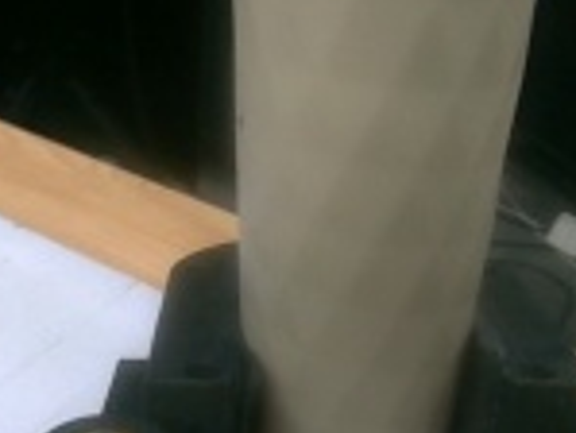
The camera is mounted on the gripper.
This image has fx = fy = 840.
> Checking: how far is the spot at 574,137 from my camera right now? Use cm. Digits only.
165.8
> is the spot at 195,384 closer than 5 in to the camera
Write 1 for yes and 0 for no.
1
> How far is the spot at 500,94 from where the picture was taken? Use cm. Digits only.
6.9
